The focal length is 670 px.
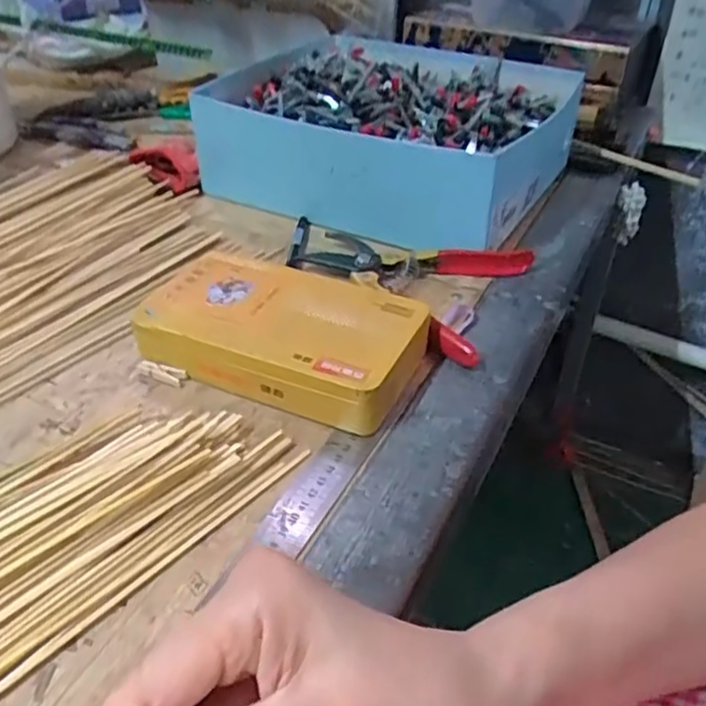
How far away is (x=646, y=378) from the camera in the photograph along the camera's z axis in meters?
1.16

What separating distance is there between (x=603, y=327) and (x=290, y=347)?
828 mm

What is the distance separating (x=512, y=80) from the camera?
745 mm

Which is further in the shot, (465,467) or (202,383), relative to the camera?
(202,383)

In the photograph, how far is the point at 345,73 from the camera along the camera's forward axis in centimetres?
61.2

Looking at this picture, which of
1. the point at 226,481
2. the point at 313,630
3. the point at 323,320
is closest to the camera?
the point at 313,630

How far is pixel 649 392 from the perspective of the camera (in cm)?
117.1

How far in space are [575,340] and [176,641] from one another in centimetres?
104.8

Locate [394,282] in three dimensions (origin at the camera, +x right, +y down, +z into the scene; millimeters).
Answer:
(33, -56, 529)

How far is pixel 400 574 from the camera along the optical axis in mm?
336

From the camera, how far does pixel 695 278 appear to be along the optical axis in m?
1.08

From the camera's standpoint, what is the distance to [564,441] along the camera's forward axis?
1.24 m

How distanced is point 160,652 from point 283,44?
877 millimetres

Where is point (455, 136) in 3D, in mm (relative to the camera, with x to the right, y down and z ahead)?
(90, -190, 587)

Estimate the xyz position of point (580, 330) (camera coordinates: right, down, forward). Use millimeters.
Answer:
(385, -37, 1122)

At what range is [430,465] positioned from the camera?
39.1cm

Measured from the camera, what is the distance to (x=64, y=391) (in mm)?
446

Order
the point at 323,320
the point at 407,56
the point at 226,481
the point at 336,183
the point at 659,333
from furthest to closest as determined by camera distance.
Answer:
the point at 659,333 > the point at 407,56 > the point at 336,183 > the point at 323,320 > the point at 226,481

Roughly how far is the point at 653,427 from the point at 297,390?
0.99 meters

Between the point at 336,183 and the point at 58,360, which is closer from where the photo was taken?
the point at 58,360

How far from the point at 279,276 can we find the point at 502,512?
0.84 meters

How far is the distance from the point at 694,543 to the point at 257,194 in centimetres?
48.5

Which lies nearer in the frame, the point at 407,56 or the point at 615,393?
the point at 407,56
